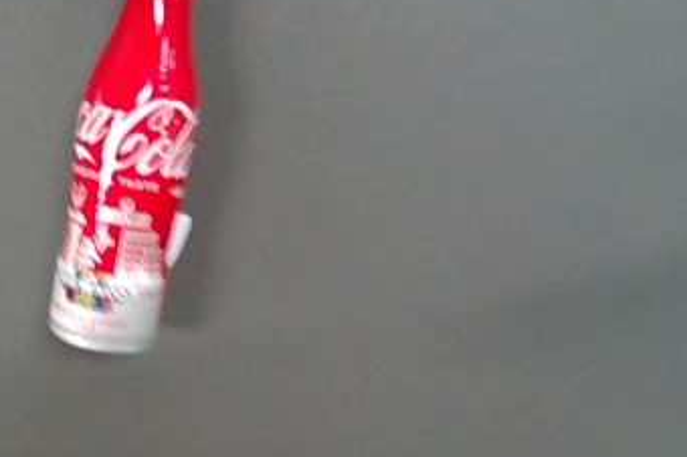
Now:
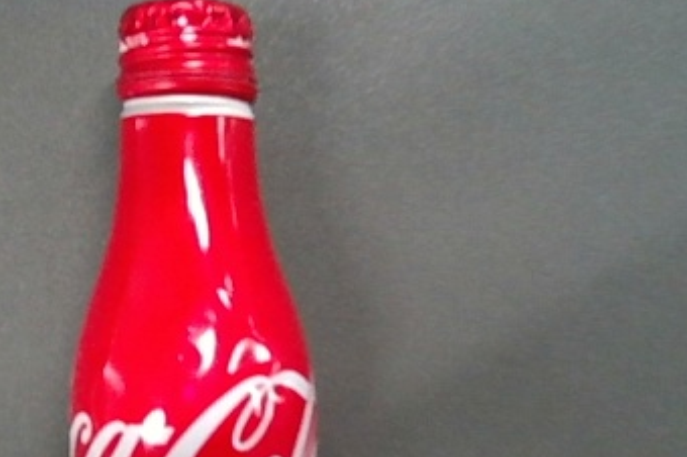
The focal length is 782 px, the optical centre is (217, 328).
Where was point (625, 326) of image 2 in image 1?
[368, 137]
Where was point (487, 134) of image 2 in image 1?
[319, 19]
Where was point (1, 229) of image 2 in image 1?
[62, 13]
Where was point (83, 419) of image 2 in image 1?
[86, 104]
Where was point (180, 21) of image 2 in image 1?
out of view
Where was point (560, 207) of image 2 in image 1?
[348, 66]
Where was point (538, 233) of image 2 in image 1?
[334, 78]
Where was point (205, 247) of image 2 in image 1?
[154, 35]
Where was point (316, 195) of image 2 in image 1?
[225, 31]
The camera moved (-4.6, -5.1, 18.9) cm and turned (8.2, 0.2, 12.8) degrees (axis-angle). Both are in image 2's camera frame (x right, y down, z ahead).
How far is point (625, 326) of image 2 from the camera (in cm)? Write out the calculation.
In image 1: (368, 137)
Lens distortion: small
Corrected for the turn = (368, 137) rotated by (-8.2, -0.2, -12.8) degrees = (329, 224)
Disparity in x = 329 - 625 = -296 px
Pixels from centre = 329 - 217 = 112 px
Depth = (focal length × move right - pixels from centre × move ahead) / disparity = (782 × (-4.6) - 112 × 18.9) / (-296) = (-3597.2 - 2116.8) / (-296) = -5714 / (-296) = 19.3 cm
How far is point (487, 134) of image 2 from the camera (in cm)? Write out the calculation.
In image 1: (319, 19)
Lens distortion: small
Corrected for the turn = (319, 19) rotated by (-8.2, -0.2, -12.8) degrees = (256, 128)
Disparity in x = 256 - 487 = -231 px
Pixels from centre = 256 - 217 = 39 px
Depth = (focal length × move right - pixels from centre × move ahead) / disparity = (782 × (-4.6) - 39 × 18.9) / (-231) = (-3597.2 - 737.1) / (-231) = -4334.3 / (-231) = 18.8 cm
